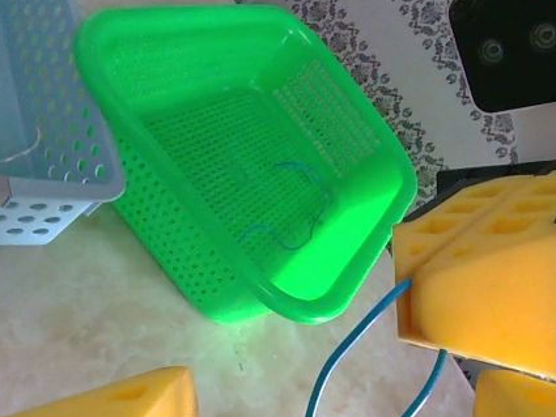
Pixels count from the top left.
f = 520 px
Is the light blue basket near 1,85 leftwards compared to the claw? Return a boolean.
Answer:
True
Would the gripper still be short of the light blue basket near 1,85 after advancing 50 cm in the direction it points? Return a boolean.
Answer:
False
